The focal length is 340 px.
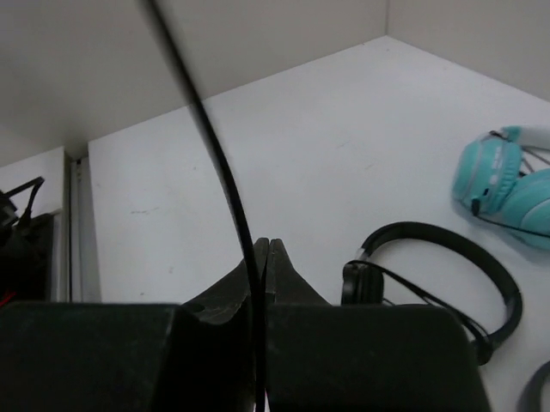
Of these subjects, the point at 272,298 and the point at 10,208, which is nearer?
the point at 272,298

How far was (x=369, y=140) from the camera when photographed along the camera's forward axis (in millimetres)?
516

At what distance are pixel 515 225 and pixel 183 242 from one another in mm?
369

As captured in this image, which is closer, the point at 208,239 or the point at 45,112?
the point at 208,239

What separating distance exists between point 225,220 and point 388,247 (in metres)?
0.20

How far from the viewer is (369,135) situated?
0.52 metres

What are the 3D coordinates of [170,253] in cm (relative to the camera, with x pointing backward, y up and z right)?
(-41.5, -6.2, -13.8)

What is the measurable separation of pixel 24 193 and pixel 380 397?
2.154 feet

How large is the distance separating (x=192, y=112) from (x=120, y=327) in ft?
2.20

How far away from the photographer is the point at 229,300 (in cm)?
8.0

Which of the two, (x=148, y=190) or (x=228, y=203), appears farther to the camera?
(x=148, y=190)

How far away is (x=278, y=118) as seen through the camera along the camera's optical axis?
23.47 inches

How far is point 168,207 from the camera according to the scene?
476 millimetres

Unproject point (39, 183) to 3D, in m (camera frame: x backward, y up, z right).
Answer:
(-0.479, 0.029, -0.349)

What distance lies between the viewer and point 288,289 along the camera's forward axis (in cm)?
8.8

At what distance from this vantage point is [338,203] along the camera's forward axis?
1.417ft

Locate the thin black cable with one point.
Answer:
[206, 129]

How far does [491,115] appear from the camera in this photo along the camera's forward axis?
0.51 m

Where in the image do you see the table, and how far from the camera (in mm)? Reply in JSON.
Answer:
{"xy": [301, 146], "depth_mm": 530}
